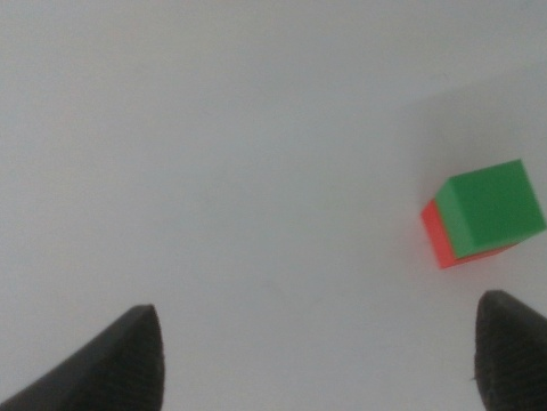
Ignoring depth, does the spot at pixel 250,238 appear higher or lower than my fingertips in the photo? higher
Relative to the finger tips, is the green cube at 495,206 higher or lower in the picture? higher
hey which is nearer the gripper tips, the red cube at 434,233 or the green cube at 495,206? the green cube
